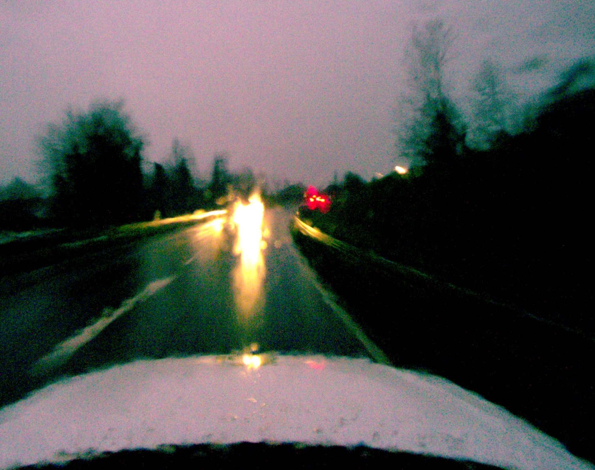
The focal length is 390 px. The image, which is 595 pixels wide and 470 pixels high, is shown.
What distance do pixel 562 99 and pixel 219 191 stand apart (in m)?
42.2

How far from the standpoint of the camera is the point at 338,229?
25415 mm

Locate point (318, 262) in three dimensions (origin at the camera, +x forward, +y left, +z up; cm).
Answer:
(1135, -50, -75)

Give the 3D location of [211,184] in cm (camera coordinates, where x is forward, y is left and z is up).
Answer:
(5171, 1201, 682)

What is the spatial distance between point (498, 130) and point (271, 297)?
61.2 feet

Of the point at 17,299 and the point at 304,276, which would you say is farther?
the point at 304,276

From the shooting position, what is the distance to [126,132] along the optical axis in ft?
72.1

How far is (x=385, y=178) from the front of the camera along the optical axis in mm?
30543

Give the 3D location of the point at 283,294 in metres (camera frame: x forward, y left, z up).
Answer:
(7.01, 0.30, -1.03)

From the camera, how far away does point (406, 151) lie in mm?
34226

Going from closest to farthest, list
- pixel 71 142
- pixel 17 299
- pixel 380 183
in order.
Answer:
pixel 17 299, pixel 380 183, pixel 71 142

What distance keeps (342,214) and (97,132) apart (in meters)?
18.8

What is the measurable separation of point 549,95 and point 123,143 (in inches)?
831

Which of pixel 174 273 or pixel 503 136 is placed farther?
pixel 503 136

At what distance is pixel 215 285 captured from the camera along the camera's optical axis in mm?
7426

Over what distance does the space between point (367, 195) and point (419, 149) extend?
549 cm

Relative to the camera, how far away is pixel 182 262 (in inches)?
416

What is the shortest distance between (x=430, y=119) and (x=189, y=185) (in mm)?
22358

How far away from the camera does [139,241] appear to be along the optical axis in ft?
54.3

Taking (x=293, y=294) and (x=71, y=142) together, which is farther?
(x=71, y=142)

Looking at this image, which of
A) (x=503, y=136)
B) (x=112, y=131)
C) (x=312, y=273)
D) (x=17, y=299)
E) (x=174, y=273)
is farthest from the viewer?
(x=112, y=131)

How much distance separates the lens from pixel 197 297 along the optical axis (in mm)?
6531

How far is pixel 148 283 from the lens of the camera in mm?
7407
